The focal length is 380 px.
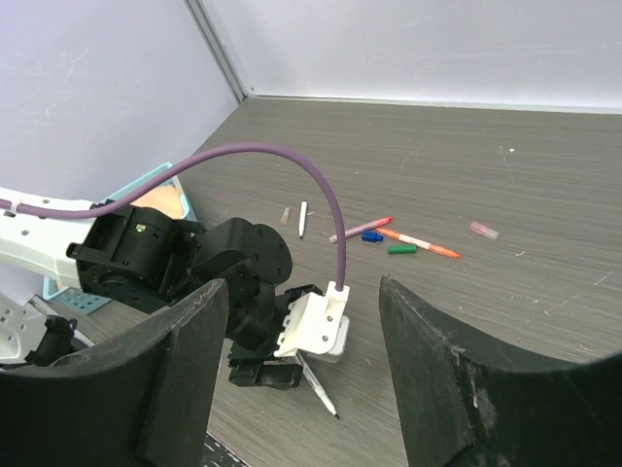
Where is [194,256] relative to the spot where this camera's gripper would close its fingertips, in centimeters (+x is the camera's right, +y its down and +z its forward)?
(-9.4, -0.2, 18.2)

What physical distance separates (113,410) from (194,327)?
0.144 feet

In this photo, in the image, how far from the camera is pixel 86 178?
2.725 ft

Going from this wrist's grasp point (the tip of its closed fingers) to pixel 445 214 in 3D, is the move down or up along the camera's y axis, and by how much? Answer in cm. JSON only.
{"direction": "up", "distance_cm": 5.4}

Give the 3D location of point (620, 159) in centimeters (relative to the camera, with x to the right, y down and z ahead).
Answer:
(45.1, -11.3, 54.0)

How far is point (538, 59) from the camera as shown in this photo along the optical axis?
2.044ft

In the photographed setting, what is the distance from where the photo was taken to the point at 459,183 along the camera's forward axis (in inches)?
24.11

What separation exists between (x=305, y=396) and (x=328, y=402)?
34 mm

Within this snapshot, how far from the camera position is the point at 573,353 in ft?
1.355

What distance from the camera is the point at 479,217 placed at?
56.1cm

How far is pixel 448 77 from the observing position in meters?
0.729

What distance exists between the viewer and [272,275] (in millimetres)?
327

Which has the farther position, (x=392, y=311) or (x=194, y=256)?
(x=194, y=256)

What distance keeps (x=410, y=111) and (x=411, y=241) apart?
0.334 meters

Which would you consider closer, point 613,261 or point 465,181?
point 613,261

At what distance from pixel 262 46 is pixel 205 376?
95.5 cm

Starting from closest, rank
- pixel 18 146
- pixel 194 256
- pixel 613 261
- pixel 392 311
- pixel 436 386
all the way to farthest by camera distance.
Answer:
pixel 436 386
pixel 392 311
pixel 194 256
pixel 613 261
pixel 18 146

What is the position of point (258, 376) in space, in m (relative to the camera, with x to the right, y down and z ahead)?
(-0.051, 0.149, 0.410)

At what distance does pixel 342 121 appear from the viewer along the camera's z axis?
829 mm

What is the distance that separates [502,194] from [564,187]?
80 millimetres

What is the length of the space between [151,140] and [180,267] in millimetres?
692

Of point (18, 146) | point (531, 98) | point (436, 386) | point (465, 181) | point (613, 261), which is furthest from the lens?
point (18, 146)

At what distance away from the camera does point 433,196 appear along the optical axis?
0.615 meters

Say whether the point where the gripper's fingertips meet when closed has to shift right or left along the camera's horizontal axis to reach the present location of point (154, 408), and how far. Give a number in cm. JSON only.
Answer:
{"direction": "left", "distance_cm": 3.0}

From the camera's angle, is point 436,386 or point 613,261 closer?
point 436,386

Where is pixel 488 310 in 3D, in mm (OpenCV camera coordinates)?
(228, 91, 473)

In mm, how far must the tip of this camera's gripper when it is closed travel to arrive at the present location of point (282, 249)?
204
